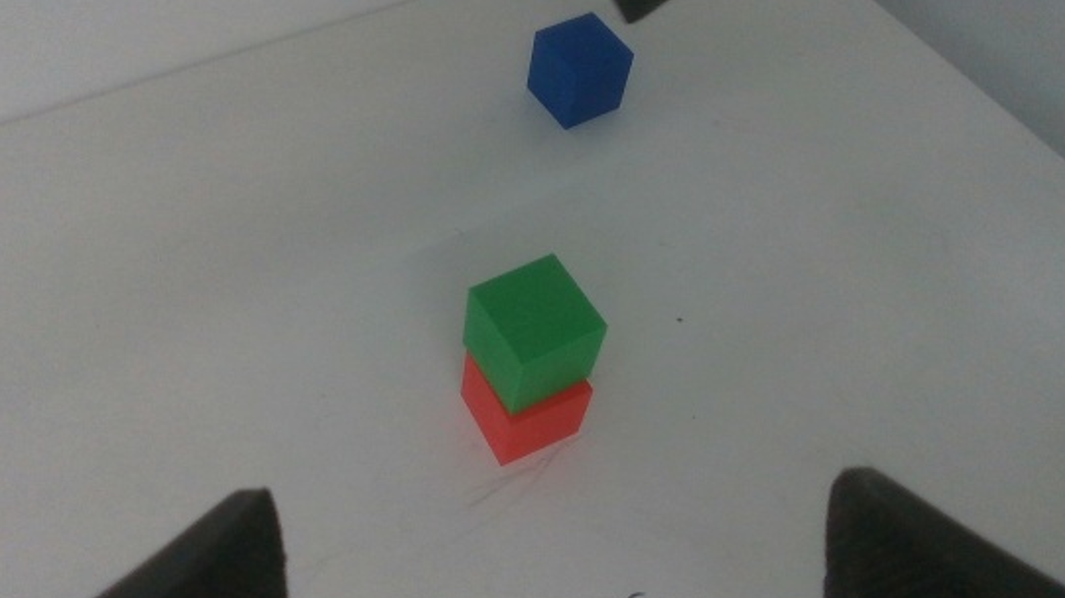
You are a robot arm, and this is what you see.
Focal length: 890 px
- I'm curious, is the blue cube near (x=579, y=63) wider than 40mm? Answer yes or no.
- Yes.
- Up or down in the image: which way must the blue cube near (x=579, y=63) move to reach the green cube near (x=536, y=327)?
- Down.
- Is the width of the green cube near (x=536, y=327) over 30mm? Answer yes or no.
- Yes.
